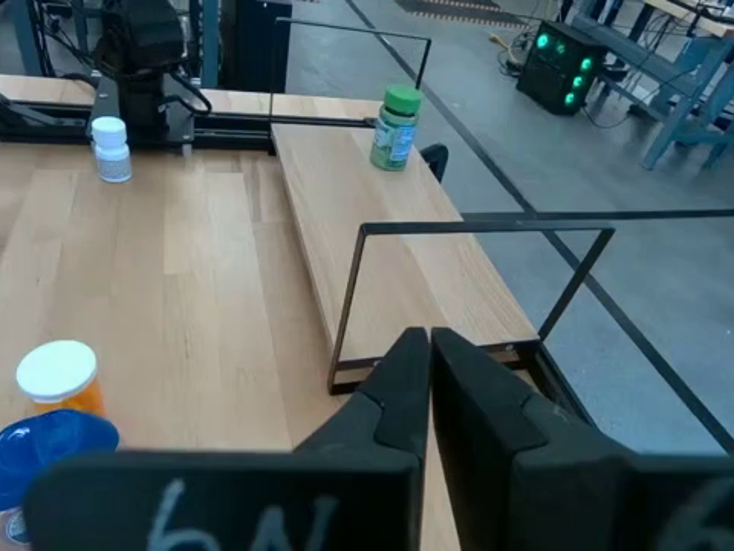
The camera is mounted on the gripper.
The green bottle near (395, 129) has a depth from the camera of 61 centimetres.
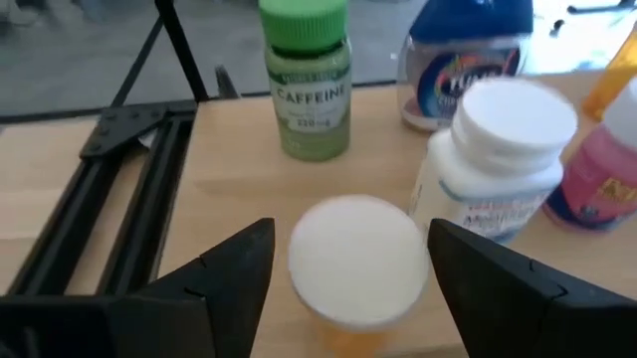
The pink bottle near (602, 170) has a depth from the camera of 14 centimetres.
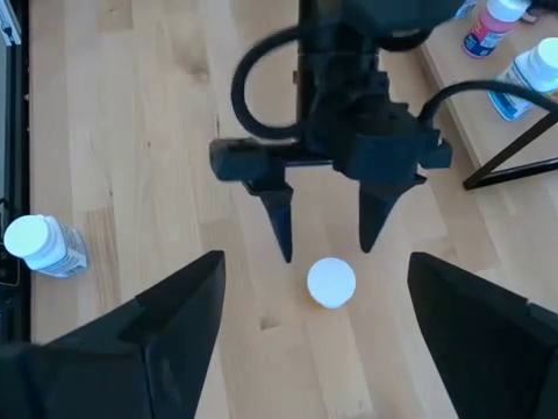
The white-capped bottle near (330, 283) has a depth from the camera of 36 centimetres.
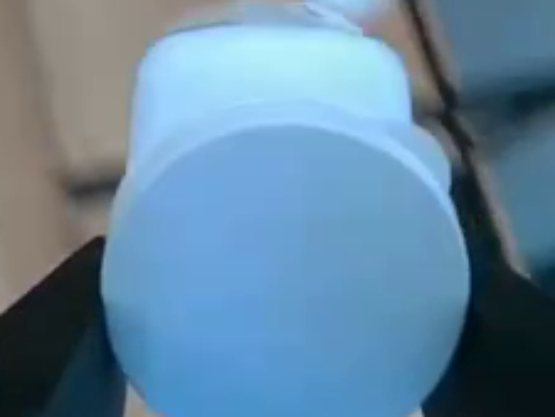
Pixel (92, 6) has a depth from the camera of 40 centimetres.
